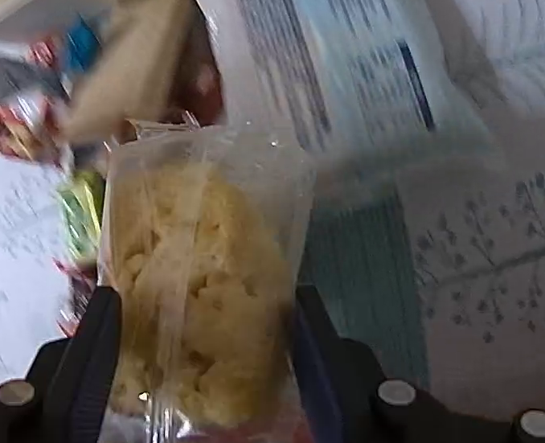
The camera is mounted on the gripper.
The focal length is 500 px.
- how far away is the surface at (x=148, y=252) from the surface at (x=134, y=337)
- 2.3 centimeters
- what is distance of the surface at (x=51, y=153) to the camera
- 31.6 centimeters
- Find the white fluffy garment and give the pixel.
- I can't see the white fluffy garment here.
- Find a flat blue-and-white packet. Give the pixel, then the depth in centimeters.
- (x=355, y=36), 21.8 centimeters
